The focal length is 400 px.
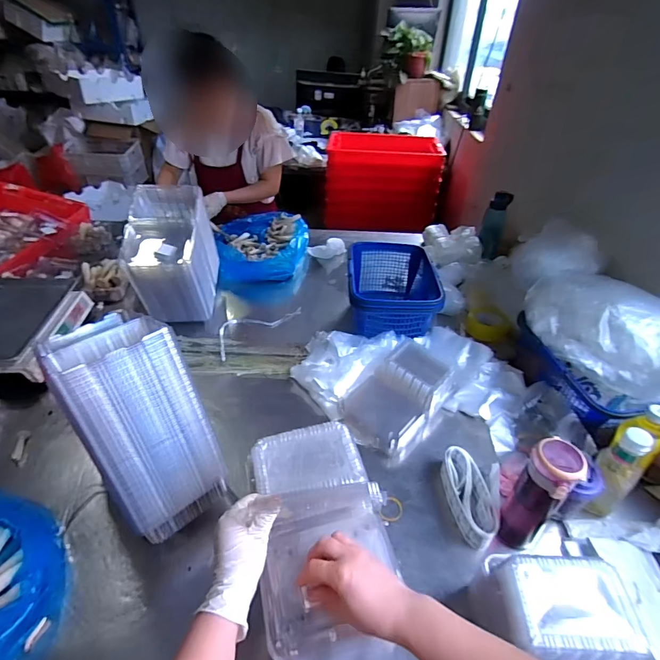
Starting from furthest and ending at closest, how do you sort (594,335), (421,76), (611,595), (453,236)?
(421,76)
(453,236)
(594,335)
(611,595)

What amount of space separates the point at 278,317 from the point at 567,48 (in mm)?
1239

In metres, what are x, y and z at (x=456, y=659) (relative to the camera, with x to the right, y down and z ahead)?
(0.116, 0.302, 0.365)

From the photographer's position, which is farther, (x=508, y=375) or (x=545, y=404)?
(x=508, y=375)

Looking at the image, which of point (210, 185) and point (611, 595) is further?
point (210, 185)

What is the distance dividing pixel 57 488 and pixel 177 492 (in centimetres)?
29.9

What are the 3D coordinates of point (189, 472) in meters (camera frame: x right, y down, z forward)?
(-0.230, 0.233, 0.651)

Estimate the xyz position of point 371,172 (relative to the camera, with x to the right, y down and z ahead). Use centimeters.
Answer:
(20.5, -77.3, 196.0)

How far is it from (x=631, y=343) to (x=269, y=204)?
125.1 cm

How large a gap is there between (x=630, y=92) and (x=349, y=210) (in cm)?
125.8

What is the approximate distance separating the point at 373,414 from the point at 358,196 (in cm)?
143.7

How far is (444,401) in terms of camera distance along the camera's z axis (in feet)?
3.031

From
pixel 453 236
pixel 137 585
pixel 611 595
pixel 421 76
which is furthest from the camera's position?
pixel 421 76

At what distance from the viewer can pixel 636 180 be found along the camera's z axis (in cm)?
103.3

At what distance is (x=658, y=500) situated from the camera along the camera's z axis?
78.4 cm

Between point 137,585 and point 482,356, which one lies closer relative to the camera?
point 137,585

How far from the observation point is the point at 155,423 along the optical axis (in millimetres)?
598

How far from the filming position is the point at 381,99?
2574 millimetres

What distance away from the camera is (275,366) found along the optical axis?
1.003m

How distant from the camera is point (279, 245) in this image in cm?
142.2

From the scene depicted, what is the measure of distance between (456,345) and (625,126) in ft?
2.449

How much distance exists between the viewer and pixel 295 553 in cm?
51.4

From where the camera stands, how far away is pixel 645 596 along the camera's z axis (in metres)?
0.604
